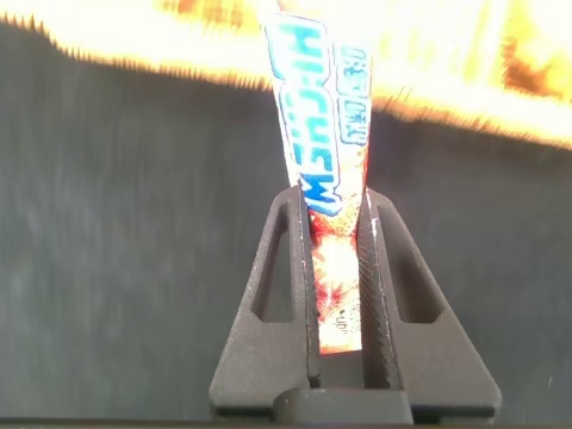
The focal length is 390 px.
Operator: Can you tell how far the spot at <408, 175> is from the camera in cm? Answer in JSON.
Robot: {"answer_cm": 24.1}
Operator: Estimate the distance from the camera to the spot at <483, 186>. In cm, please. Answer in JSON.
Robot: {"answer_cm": 24.8}
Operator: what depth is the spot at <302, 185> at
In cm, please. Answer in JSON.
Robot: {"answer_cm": 11.6}
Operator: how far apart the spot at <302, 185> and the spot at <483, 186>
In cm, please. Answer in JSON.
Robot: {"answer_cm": 18.2}
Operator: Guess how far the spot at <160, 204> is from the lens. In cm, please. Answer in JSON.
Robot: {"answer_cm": 23.8}
